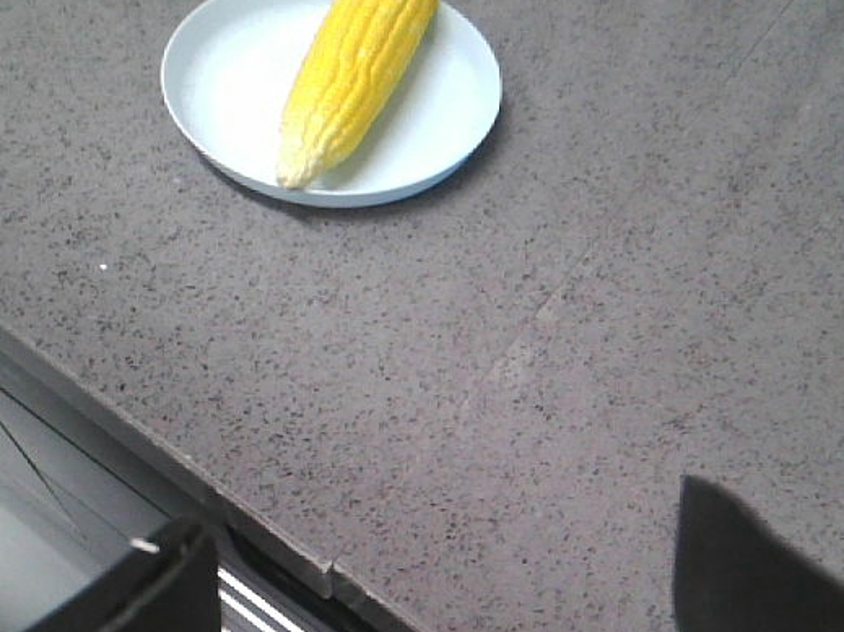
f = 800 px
1. Tell the distance of the fingers tips to the corn at (371, 31). In centimeters, please. Answer in JSON.
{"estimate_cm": 36.4}
